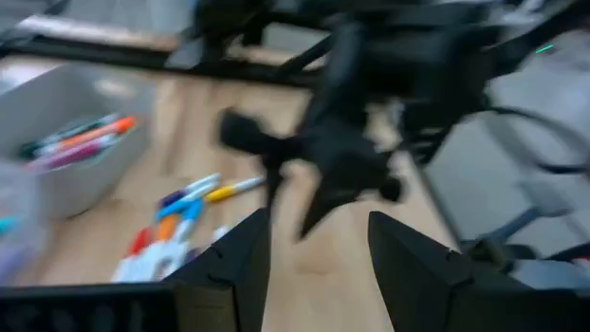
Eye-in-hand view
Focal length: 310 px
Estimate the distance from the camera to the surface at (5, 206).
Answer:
Estimated at 34.4 centimetres.
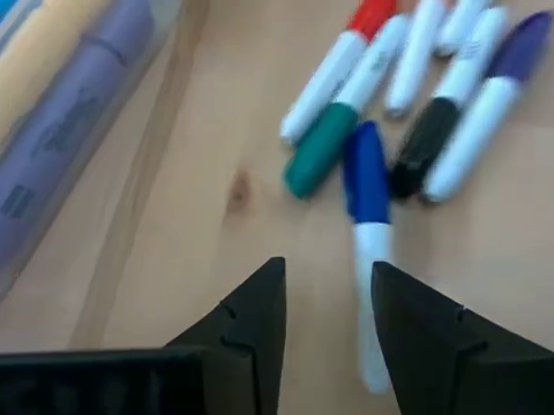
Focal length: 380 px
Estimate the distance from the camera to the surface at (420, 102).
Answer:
Estimated at 14.0 centimetres.
